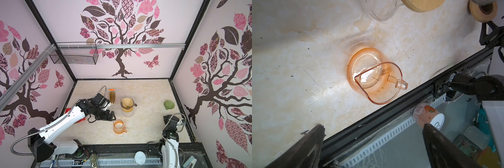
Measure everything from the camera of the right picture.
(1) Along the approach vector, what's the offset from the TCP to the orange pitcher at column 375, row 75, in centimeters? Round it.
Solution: 18
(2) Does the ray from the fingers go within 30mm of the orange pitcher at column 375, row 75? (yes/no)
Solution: no
